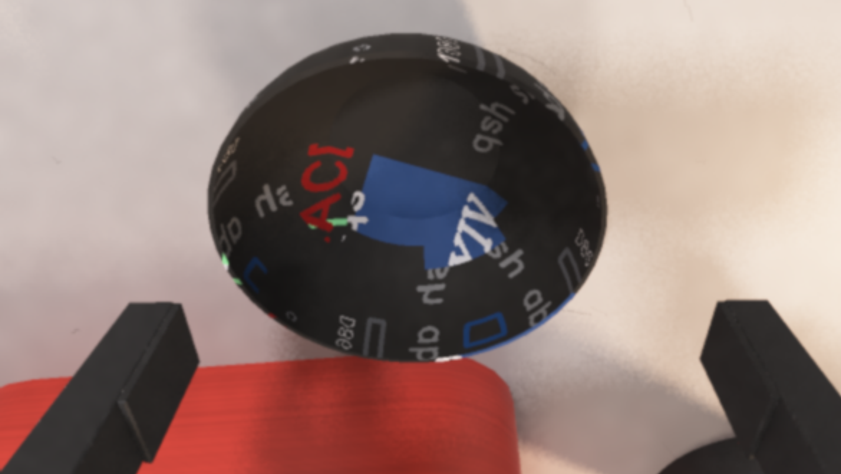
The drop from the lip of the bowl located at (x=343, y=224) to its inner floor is 1.5 inches.
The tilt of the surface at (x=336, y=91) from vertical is 48°.
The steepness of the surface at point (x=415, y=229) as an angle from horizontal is 41°.
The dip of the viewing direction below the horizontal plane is 50°.
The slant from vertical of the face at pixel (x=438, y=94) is 90°.
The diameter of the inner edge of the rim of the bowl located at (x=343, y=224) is 3.5 inches.
